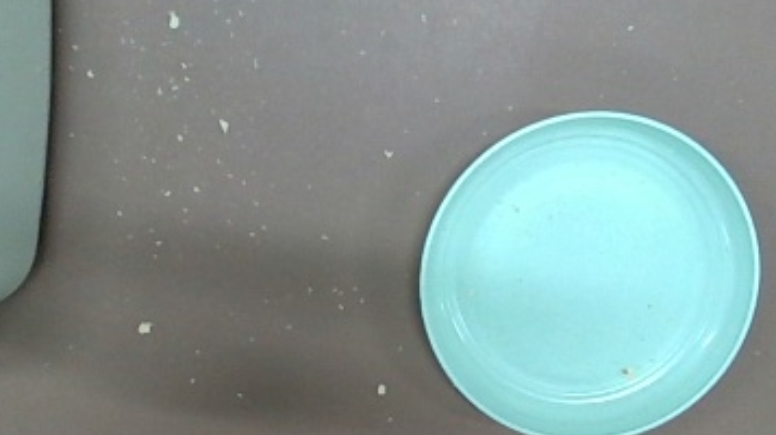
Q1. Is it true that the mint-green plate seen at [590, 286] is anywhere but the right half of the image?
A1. no

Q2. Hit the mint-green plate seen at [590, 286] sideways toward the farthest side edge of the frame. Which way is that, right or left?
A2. left

